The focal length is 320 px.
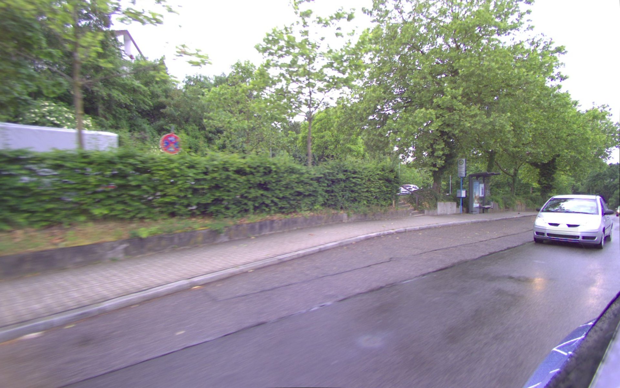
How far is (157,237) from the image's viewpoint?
6.68 meters

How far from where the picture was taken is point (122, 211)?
705 centimetres

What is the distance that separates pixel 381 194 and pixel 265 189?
23.0ft

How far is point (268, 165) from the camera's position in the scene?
395 inches

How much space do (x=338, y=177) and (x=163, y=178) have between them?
23.4 ft

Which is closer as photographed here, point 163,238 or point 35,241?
point 35,241

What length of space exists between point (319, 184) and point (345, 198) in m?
1.52

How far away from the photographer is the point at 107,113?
96.2 ft

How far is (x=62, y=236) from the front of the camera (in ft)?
19.2

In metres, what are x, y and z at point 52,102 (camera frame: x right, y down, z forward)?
(-18.94, -6.33, 23.98)

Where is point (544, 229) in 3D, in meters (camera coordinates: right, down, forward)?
(7.37, 1.15, 9.88)

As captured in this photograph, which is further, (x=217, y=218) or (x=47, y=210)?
(x=217, y=218)

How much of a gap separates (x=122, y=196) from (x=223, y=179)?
7.96 feet

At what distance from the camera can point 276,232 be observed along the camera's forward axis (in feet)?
31.3

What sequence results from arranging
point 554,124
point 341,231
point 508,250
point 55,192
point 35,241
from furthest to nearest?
point 554,124, point 341,231, point 508,250, point 55,192, point 35,241

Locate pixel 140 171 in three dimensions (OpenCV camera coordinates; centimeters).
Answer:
(-387, -43, 753)

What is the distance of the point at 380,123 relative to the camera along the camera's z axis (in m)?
19.8

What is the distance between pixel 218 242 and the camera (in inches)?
309

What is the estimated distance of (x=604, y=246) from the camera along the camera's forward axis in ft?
30.2

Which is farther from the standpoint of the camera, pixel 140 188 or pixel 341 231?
pixel 341 231

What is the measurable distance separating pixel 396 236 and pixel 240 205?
16.5 feet

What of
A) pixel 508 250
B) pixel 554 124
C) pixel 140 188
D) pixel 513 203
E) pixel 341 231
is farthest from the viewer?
pixel 513 203

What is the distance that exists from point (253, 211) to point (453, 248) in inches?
229
